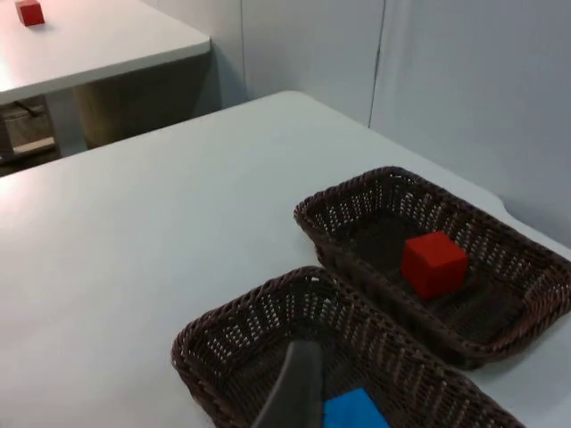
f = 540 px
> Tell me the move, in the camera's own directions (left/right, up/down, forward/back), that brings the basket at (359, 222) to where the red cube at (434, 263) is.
right by 6.1cm; down by 4.6cm; back by 13.5cm
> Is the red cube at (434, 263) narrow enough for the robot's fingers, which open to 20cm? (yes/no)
yes
